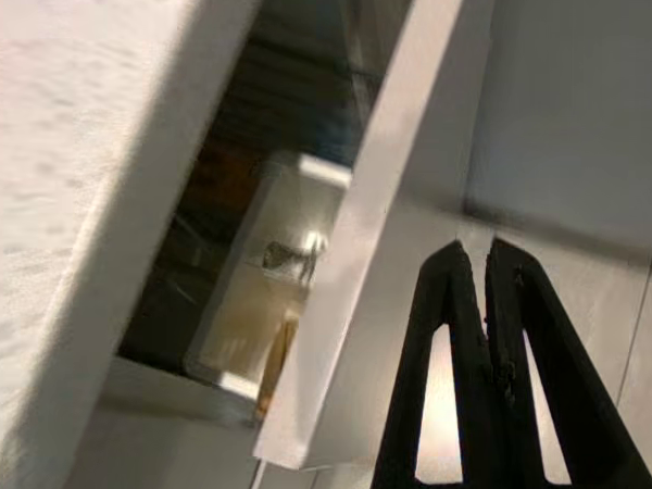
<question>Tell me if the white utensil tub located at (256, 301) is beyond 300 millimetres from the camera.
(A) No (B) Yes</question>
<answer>B</answer>
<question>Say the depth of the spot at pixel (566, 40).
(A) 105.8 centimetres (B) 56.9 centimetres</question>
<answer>B</answer>
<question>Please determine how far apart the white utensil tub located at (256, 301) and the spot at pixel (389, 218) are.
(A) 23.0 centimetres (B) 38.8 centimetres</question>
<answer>A</answer>
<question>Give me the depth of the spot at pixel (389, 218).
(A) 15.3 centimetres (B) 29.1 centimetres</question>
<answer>B</answer>
